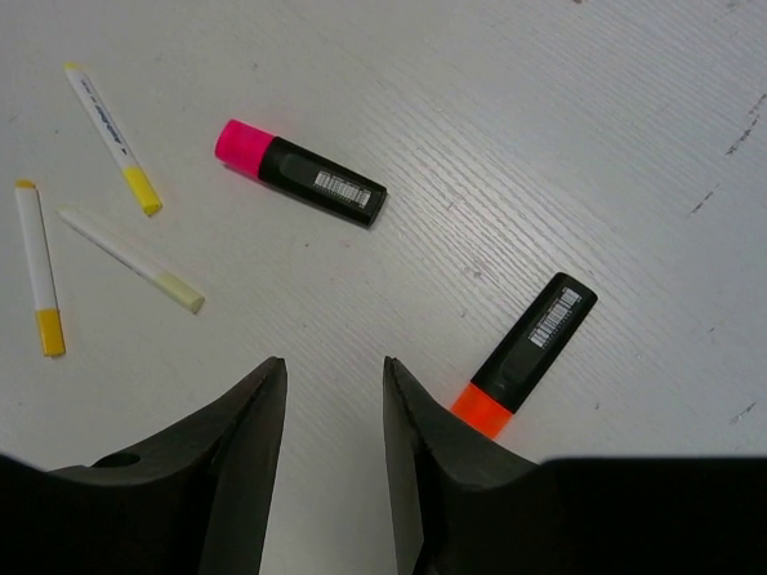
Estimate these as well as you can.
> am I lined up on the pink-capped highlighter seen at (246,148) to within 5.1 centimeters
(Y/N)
N
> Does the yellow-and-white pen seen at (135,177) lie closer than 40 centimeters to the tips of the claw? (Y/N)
Y
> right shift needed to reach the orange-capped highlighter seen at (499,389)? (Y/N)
Y
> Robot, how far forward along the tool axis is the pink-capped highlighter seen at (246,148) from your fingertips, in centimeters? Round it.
~18 centimeters
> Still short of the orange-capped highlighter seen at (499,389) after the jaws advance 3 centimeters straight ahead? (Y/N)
Y
